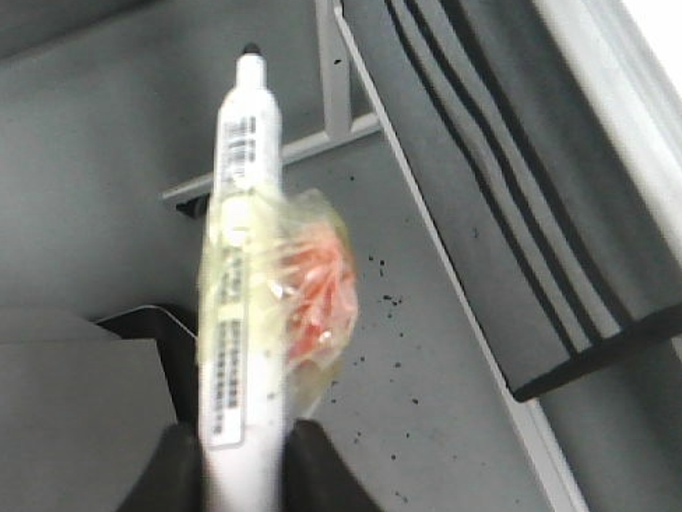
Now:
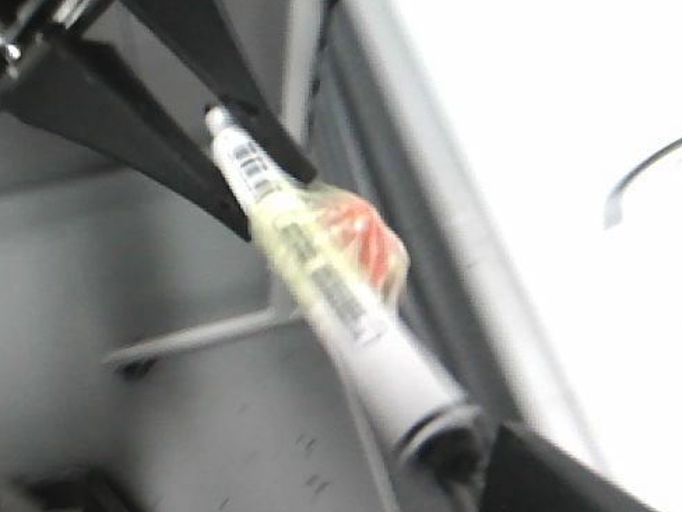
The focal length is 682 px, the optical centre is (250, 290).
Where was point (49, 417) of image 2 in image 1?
[115, 262]
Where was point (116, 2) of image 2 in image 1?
out of view
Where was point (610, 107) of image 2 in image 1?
out of view
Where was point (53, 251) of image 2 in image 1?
[96, 95]
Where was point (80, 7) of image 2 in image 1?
out of view
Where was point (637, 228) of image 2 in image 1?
out of view
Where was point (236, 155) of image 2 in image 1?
moved
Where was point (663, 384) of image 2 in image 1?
out of view
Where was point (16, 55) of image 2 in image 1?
out of view
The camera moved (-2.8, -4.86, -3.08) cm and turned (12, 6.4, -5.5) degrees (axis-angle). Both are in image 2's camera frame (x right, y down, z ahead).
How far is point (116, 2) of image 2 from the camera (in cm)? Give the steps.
In image 1: out of view, so can't triangulate
Depth: about 17.4 cm
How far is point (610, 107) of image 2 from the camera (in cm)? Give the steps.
In image 1: out of view, so can't triangulate
Depth: about 24.1 cm
